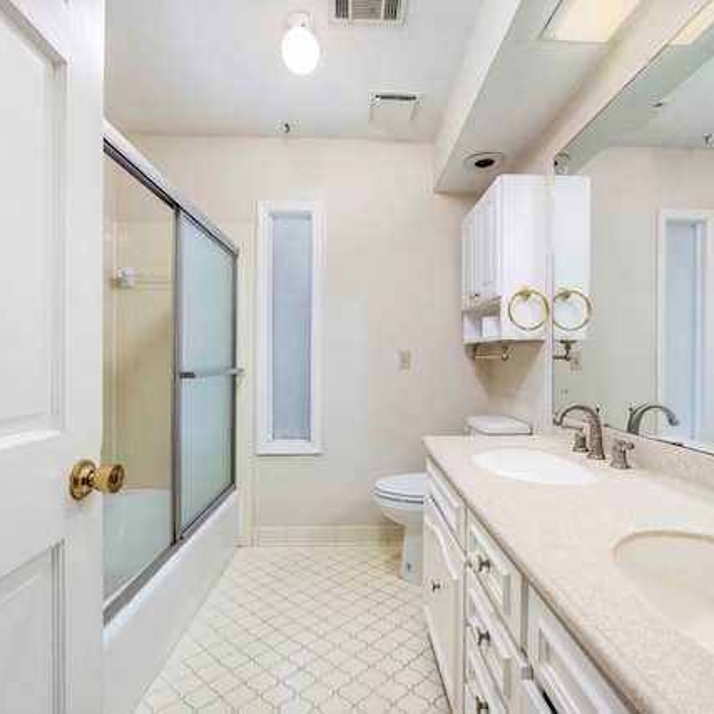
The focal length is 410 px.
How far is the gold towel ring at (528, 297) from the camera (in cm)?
173.0
